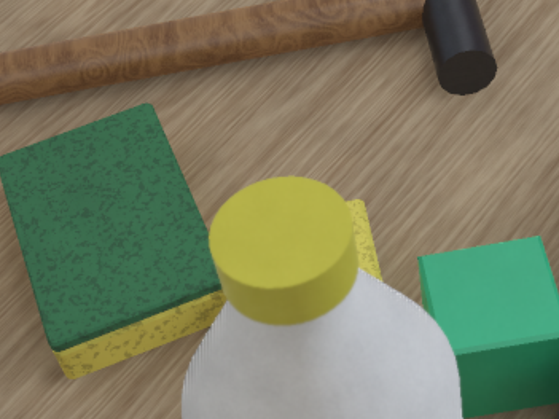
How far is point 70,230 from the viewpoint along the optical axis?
0.491 meters

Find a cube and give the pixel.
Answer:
(499, 324)

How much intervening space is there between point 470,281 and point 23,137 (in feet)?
0.827

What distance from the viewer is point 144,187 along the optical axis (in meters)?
0.501

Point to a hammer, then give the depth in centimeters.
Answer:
(225,39), 56.5 centimeters

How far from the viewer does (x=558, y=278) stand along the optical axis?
0.469 metres

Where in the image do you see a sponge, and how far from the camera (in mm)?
[110,241], 483 mm

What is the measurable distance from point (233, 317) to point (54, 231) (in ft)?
0.803

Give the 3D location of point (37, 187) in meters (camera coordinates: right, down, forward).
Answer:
(-0.104, -0.010, 0.511)

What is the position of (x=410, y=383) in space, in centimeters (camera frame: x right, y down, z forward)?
(3.0, 3.9, 26.7)

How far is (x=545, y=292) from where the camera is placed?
1.348 ft

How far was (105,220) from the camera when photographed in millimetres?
491

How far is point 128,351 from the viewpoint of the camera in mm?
471

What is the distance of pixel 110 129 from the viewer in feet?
1.729

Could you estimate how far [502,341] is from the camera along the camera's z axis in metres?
0.400
